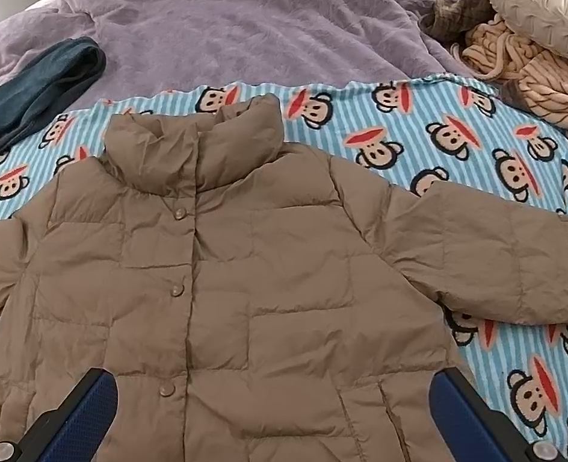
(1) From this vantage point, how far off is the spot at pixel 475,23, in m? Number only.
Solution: 0.595
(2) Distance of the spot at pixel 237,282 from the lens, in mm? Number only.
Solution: 361
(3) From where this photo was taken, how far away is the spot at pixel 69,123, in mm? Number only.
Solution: 533
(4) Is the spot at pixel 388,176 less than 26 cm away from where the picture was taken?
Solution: No
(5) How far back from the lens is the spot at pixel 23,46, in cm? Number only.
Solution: 69.1
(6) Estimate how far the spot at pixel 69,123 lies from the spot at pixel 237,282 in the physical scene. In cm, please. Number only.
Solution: 43.2
